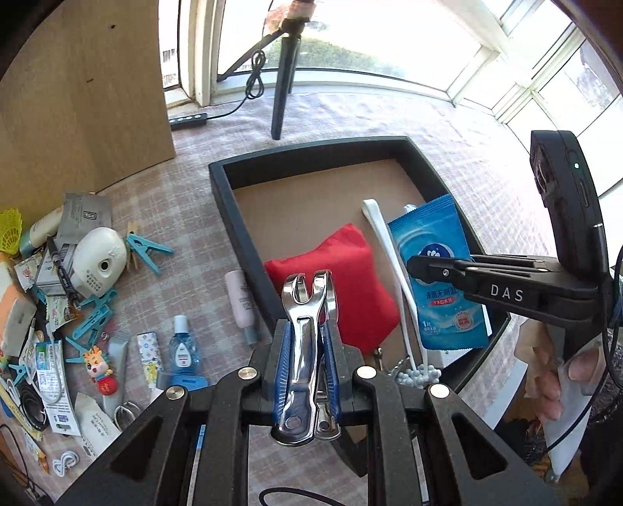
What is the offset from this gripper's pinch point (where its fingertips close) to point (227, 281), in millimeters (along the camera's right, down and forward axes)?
(-72, -19, 78)

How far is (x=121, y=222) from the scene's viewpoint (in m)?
0.208

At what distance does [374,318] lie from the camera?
0.692 ft

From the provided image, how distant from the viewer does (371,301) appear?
0.694ft

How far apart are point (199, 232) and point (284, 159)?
0.404 ft

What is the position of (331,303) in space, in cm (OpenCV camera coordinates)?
(1.3, 2.0, 12.3)

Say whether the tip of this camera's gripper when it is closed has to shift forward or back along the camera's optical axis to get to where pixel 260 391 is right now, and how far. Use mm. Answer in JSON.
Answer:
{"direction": "back", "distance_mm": 58}

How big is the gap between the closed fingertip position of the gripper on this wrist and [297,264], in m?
0.079

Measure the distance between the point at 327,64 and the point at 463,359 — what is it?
582 mm

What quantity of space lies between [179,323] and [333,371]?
0.163 meters

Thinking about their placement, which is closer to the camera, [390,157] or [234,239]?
[234,239]

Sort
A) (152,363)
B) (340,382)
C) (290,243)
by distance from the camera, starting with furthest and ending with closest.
(290,243) > (152,363) > (340,382)

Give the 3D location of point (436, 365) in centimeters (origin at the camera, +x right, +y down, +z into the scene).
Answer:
(13.9, 11.0, 21.6)

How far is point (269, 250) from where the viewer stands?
0.242 m

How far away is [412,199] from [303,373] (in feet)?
1.053

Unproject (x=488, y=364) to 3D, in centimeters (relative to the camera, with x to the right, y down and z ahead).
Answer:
(28.6, 15.9, 27.5)

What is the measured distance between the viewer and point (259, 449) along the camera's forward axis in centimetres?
17.4

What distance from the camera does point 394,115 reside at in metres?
0.419

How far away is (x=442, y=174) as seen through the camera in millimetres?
388

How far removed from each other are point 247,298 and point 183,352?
76 mm

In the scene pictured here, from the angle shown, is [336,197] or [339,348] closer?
[339,348]

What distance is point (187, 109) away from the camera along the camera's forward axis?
28.5 centimetres

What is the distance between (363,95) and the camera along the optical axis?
16.40 inches

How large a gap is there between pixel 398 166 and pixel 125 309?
0.422 m

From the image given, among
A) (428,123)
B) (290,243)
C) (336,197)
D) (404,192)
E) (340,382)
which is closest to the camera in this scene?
(340,382)

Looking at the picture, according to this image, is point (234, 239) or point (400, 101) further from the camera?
point (400, 101)

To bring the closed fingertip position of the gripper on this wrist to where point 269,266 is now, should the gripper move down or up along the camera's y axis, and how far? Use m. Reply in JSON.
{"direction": "up", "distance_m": 0.033}
